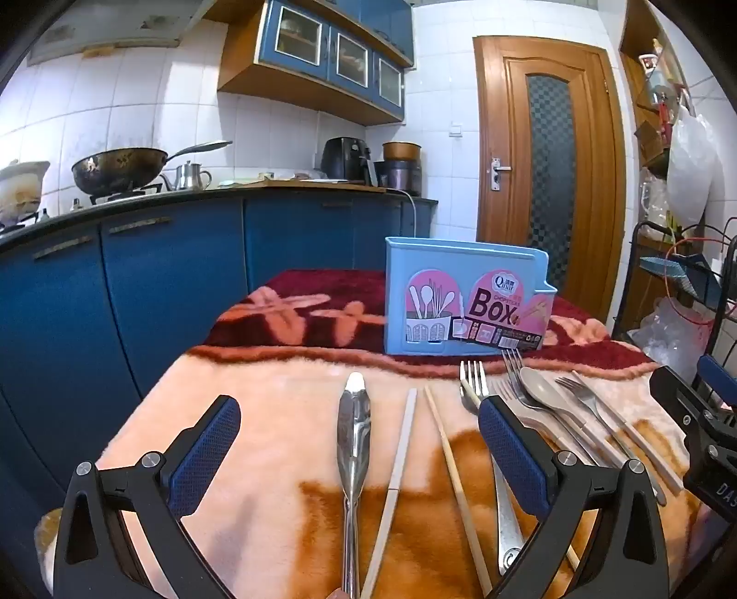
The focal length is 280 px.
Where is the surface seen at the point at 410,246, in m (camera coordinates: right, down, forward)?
(0.042, -0.060, 0.240)

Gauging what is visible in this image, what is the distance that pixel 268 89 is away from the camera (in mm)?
935

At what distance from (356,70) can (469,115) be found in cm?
69.3

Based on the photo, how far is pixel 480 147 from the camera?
128.2cm

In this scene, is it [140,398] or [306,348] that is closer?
[306,348]

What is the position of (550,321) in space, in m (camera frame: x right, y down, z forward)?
(0.274, 0.009, 0.349)

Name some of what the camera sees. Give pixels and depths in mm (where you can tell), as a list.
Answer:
- blanket-covered table (277, 392): 209 mm
- wok (115, 168)
- light blue utensil box (465, 307): 256 mm
- metal knife (353, 438): 164 mm
- wooden chopstick (454, 470): 139 mm
- white chopstick (401, 447): 161 mm

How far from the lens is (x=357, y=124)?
1.582 meters

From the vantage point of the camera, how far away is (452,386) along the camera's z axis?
0.221 meters

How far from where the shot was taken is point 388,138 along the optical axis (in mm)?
1605

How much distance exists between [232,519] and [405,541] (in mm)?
87

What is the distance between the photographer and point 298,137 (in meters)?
1.271

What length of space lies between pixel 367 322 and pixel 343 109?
4.953 feet

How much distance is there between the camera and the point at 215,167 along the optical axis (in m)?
0.977

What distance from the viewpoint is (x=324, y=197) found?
2.914 ft

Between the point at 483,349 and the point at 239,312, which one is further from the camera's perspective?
the point at 239,312

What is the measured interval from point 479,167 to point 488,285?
4.810 ft

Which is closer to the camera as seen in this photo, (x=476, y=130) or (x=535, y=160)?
(x=535, y=160)
